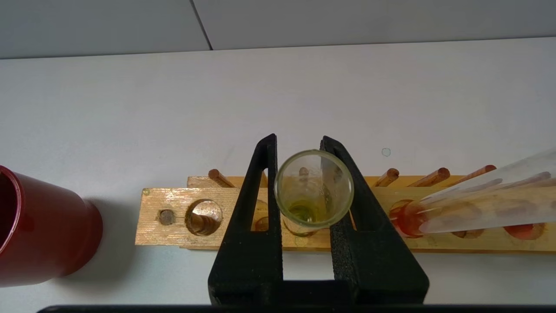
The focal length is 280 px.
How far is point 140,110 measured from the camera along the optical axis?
31.1 cm

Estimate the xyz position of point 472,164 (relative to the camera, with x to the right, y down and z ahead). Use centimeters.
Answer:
(18.1, 0.9, 25.4)

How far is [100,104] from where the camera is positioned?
31.9cm

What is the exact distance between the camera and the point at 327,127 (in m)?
0.282

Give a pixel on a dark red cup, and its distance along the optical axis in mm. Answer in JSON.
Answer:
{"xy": [43, 234], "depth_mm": 193}

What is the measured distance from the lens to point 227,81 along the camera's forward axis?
315mm

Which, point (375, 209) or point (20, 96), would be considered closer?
point (375, 209)

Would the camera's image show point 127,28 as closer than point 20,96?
Yes

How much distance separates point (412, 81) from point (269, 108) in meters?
0.154

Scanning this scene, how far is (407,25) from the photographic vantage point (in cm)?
28.9

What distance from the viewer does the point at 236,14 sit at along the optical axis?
28.2 centimetres

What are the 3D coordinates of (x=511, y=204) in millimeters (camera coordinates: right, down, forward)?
(73, 15, 86)

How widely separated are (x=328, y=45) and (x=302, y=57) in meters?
0.033

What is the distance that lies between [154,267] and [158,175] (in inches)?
3.41

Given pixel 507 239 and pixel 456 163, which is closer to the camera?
pixel 507 239

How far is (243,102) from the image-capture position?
0.992 ft

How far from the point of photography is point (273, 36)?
308 millimetres

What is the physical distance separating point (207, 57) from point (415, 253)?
29.5 cm
